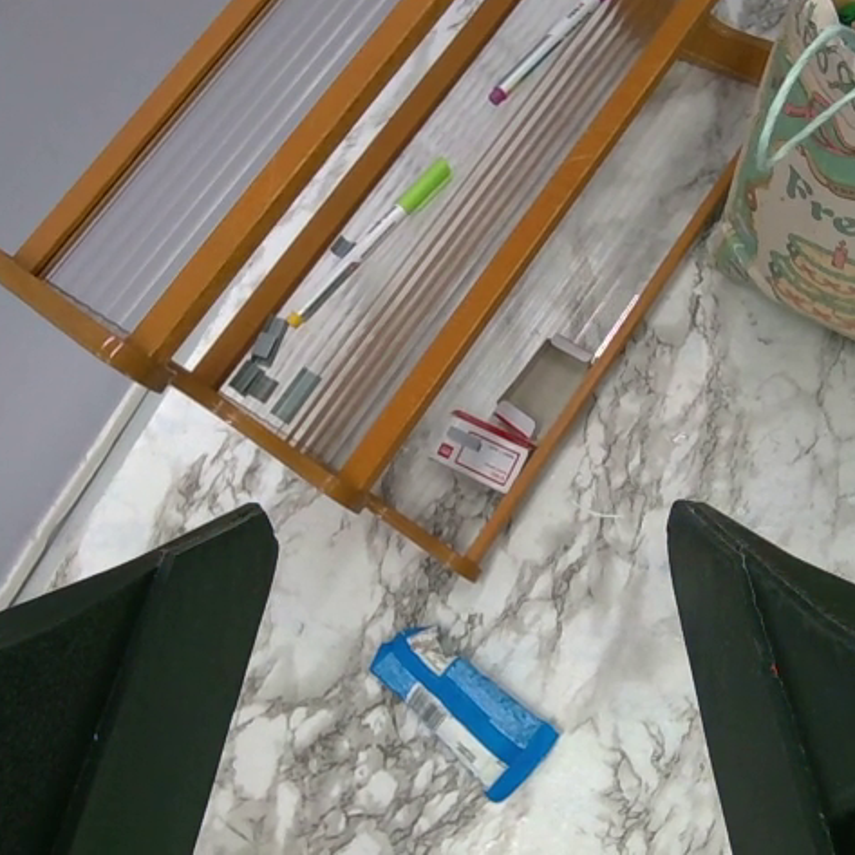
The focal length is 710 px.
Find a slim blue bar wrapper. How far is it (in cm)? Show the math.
Position in the image: (461, 711)
Endpoints: (399, 630), (530, 773)
Span in the image = √((530 − 399)² + (773 − 630)²) = 194 px
Real span ≈ 13.0 cm
Depth = focal length × real span ÷ span in the image = 710 × 13.0 ÷ 194 = 47.6 cm
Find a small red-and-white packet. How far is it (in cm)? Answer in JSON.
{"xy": [483, 449], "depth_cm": 52.7}
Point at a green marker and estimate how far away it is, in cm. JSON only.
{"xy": [425, 185], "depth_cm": 44.1}
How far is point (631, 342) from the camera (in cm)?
55.4
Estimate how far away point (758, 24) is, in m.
0.625
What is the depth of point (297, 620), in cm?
54.0
